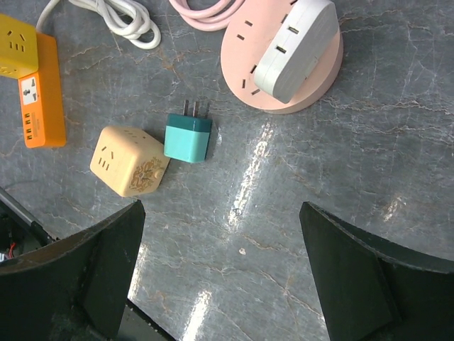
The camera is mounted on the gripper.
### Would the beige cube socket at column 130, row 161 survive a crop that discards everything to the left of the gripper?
no

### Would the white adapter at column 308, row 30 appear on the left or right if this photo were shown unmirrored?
right

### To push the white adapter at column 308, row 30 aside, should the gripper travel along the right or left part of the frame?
right

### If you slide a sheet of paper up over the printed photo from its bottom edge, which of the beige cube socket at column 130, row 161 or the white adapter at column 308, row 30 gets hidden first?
the beige cube socket

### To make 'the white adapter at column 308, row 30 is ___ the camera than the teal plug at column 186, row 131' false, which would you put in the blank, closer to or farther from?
farther from

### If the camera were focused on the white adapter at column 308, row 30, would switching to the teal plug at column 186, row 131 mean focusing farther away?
yes

